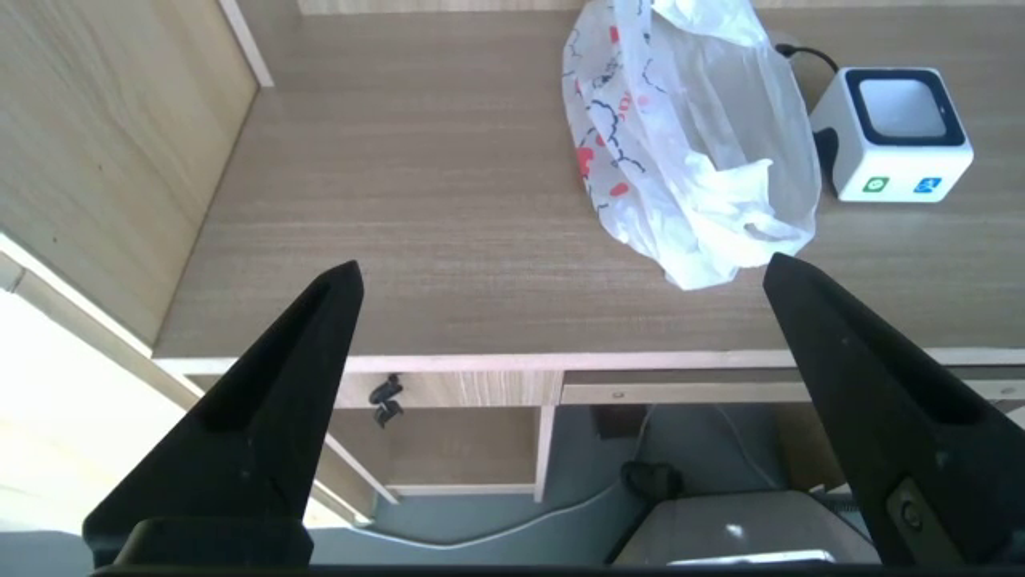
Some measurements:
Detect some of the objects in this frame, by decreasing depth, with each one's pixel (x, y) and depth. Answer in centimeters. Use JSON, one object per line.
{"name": "white plastic bag", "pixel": [703, 52], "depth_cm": 56.1}
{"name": "white payment scanner box", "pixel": [883, 135], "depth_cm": 45.4}

